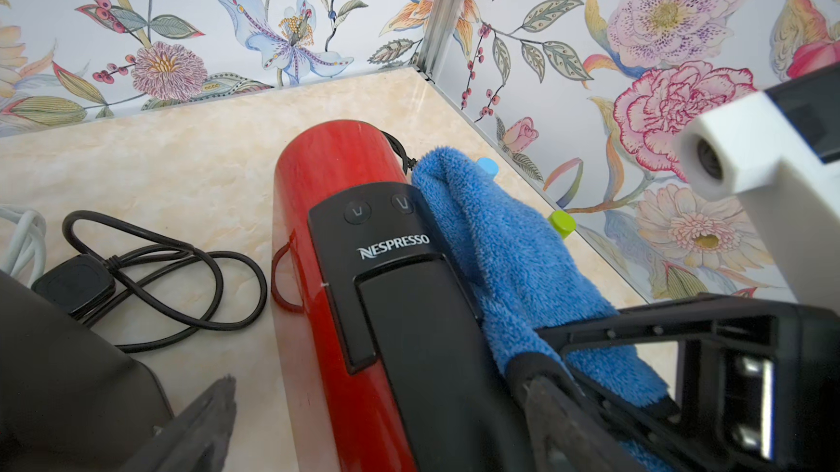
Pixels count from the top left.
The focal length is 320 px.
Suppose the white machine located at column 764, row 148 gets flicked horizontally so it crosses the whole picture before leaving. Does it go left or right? Left.
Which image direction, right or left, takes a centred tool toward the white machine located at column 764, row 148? Right.
